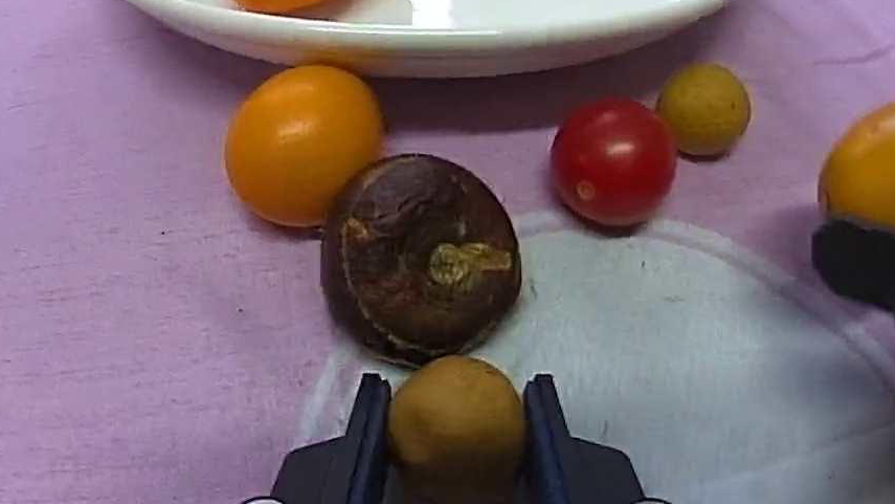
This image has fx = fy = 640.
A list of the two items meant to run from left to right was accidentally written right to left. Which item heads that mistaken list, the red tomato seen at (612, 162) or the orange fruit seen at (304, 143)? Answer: The red tomato.
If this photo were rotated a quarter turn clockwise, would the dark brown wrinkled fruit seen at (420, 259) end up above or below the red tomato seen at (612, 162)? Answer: Above.
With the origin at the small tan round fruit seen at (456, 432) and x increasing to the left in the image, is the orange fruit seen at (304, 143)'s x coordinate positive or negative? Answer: Positive.
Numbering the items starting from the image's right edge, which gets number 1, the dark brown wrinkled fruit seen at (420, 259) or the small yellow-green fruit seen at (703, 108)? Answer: The small yellow-green fruit.
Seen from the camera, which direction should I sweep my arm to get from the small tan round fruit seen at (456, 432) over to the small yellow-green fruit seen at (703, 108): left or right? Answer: Right.
